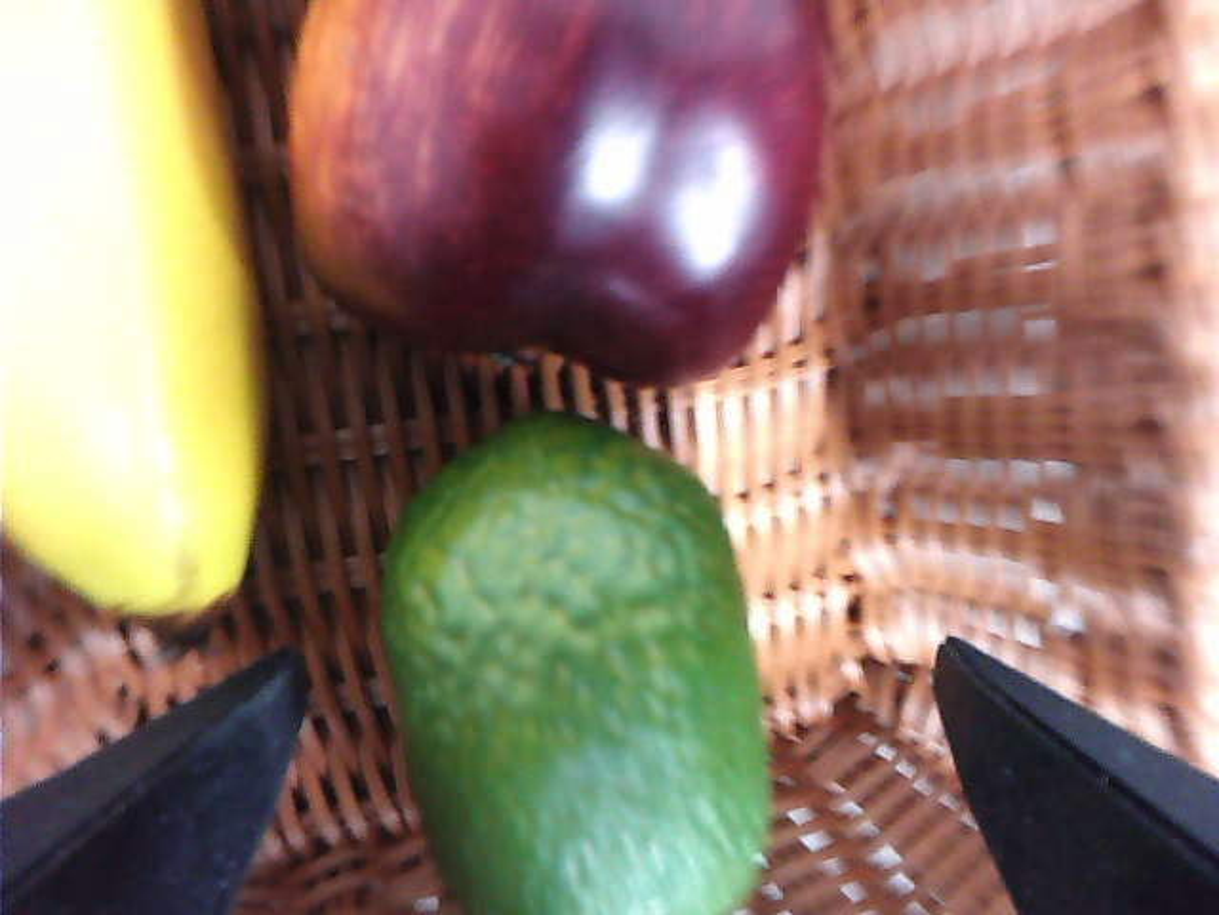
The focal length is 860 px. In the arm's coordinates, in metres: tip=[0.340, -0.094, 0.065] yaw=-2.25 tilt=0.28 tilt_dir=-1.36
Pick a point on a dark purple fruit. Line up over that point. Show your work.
Dark purple fruit: pixel (570, 172)
Where the gripper would land: (631, 666)
Offset right in the picture ≈ -0.011 m
Offset up in the picture ≈ 0.063 m
Picture right, in the arm's axes = (cos(yaw), sin(yaw)) = (cos(-2.25), sin(-2.25)) = (-0.628, -0.778)
Picture up, in the arm's axes = (-sin(yaw), cos(yaw)) = (0.778, -0.628)
Move = offset right × picture right + offset up × picture up = -0.011 × (-0.628, -0.778) + 0.063 × (0.778, -0.628) = (0.056, -0.031) m
Target = tip + move = (0.340, -0.094) + (0.056, -0.031) = (0.396, -0.125) m
Distance to move = √(0.056² + (-0.031)²) = 0.064 m
Lined up already (within 0.02 m)? 0.064 ≥ 0.02, so no
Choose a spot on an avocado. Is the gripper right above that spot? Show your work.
Avocado: pixel (570, 668)
Where the gripper would land: (631, 666)
Offset right in the picture ≈ -0.011 m
Offset up in the picture ≈ 0.009 m
Picture right, in the arm's axes = (cos(yaw), sin(yaw)) = (cos(-2.25), sin(-2.25)) = (-0.628, -0.778)
Picture up, in the arm's axes = (-sin(yaw), cos(yaw)) = (0.778, -0.628)
Move = offset right × picture right + offset up × picture up = -0.011 × (-0.628, -0.778) + 0.009 × (0.778, -0.628) = (0.014, 0.003) m
Target = tip + move = (0.340, -0.094) + (0.014, 0.003) = (0.354, -0.091) m
Distance to move = √(0.014² + 0.003²) = 0.014 m
Lined up (within 0.02 m)? 0.014 < 0.02, so yes
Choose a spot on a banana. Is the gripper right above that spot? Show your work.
Banana: pixel (115, 304)
Where the gripper would land: (631, 666)
Offset right in the picture ≈ -0.061 m
Offset up in the picture ≈ 0.051 m
Picture right, in the arm's axes = (cos(yaw), sin(yaw)) = (cos(-2.25), sin(-2.25)) = (-0.628, -0.778)
Picture up, in the arm's axes = (-sin(yaw), cos(yaw)) = (0.778, -0.628)
Move = offset right × picture right + offset up × picture up = -0.061 × (-0.628, -0.778) + 0.051 × (0.778, -0.628) = (0.078, 0.015) m
Target = tip + move = (0.340, -0.094) + (0.078, 0.015) = (0.418, -0.079) m
Distance to move = √(0.078² + 0.015²) = 0.079 m
Lined up (within 0.02 m)? 0.079 ≥ 0.02, so no
